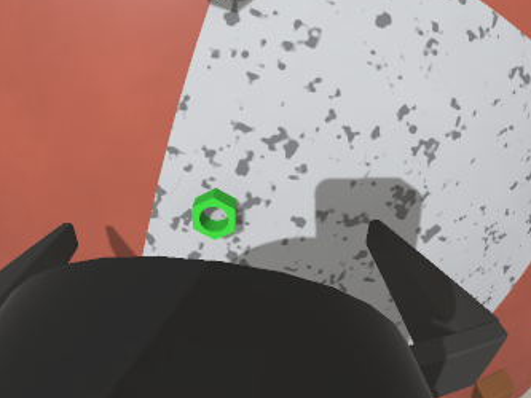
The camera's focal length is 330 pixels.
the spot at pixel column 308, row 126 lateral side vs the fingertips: right
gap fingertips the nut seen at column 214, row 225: 13 millimeters
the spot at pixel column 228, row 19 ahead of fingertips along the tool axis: 16 millimeters
